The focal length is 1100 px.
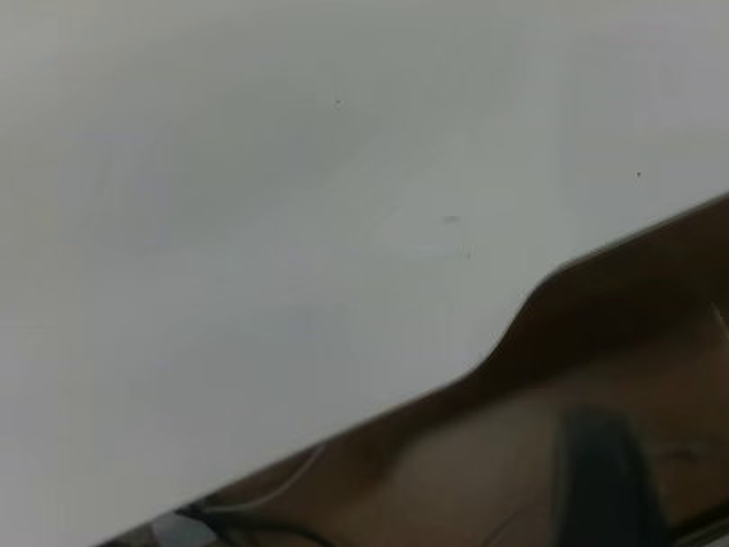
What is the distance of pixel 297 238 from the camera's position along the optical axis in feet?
1.464

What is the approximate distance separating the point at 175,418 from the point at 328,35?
169 mm

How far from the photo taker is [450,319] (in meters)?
0.439

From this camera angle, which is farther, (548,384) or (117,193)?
(548,384)

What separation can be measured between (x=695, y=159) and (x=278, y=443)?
8.07 inches

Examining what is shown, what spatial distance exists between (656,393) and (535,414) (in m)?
0.142

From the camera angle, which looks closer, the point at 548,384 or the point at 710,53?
the point at 710,53

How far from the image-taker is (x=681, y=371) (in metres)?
1.260

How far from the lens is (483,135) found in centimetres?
45.3

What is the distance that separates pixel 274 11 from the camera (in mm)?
465

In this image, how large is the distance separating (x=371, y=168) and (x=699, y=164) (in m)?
0.135

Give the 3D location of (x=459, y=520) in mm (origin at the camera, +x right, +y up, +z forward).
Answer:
(106, -274, 1229)

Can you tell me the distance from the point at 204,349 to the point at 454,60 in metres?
0.158

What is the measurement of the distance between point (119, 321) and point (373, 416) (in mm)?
107

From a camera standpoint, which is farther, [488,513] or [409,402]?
[488,513]

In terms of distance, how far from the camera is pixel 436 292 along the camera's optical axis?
44.1 centimetres

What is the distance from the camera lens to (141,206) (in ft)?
1.478

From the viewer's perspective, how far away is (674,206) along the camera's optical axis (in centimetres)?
44.6

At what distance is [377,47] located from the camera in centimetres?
46.1

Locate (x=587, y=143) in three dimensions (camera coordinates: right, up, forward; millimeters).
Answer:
(92, 54, 452)

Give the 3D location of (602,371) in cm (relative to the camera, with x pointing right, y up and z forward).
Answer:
(27.2, -11.3, 125.8)
